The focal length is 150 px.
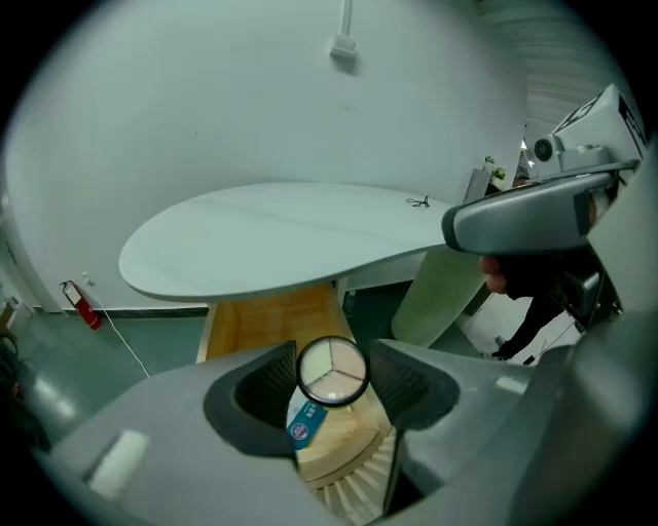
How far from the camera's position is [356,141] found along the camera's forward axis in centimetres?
52.5

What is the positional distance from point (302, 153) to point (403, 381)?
670mm

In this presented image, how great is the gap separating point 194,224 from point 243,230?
4.05 inches

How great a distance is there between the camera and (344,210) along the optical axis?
0.282 m

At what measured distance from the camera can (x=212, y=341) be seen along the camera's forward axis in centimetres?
18.3

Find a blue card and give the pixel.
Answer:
(305, 424)

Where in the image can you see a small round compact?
(331, 371)

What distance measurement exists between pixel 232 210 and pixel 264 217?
0.085m

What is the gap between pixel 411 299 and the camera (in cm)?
71.3

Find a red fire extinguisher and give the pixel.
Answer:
(81,305)

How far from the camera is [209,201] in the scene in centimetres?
29.8

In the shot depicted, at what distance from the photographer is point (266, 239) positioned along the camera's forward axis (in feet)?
0.539

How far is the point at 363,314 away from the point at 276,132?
108.3 centimetres

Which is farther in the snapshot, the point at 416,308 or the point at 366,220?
the point at 416,308

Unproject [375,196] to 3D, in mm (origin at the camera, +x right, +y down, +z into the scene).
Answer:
(138, -211, 448)

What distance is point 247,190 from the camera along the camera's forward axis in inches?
15.77

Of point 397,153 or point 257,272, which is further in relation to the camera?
point 397,153

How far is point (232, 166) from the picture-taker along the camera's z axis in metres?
0.459

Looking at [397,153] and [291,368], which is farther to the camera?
[397,153]

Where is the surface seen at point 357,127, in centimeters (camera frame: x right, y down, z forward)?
(10.4, -54.4, 49.3)
